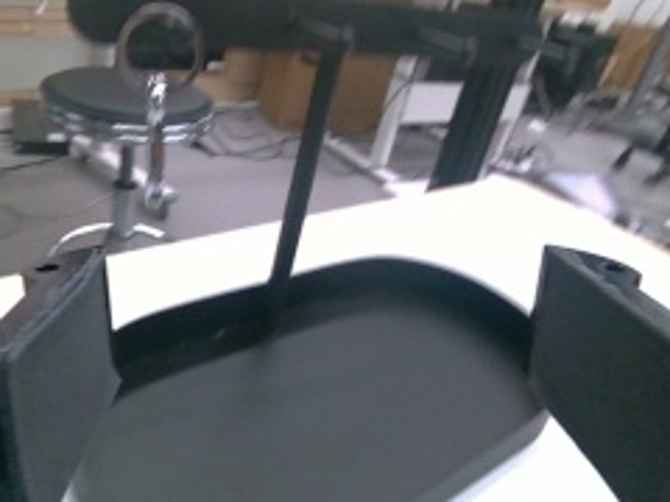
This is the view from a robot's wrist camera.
Looking through the camera, the spot at (576, 453) is about 0.345 m away.
The spot at (386, 193) sits 2.258 m from the camera.
distance from the spot at (330, 146) to the spot at (71, 271) is roughly 2.470 m
In this image, the depth of the spot at (71, 271) is roughly 0.089 m.
The distance from the camera to the spot at (322, 126) is 0.315 m.
The distance from the camera to the spot at (512, 221) comes out to 0.627 m.
